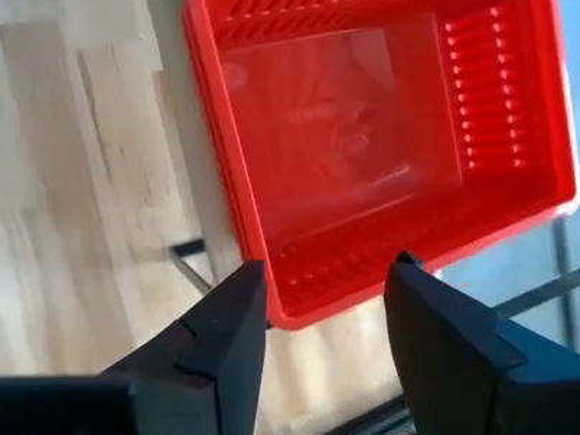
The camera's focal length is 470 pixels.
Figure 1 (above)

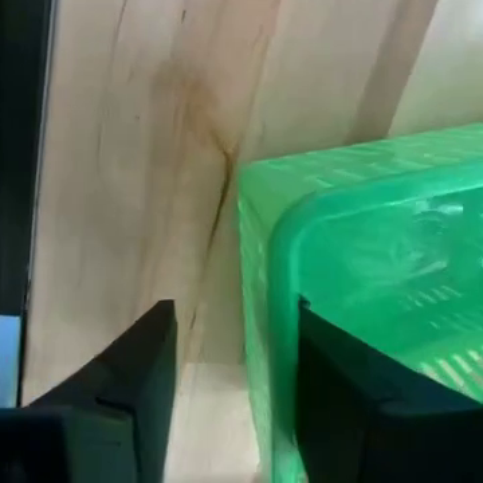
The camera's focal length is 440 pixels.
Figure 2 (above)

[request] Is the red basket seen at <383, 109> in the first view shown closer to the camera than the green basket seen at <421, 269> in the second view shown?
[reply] Nope
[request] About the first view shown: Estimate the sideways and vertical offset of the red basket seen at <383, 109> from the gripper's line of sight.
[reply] Right by 39 millimetres; up by 16 millimetres
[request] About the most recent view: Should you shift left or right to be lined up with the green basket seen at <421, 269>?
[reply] Right
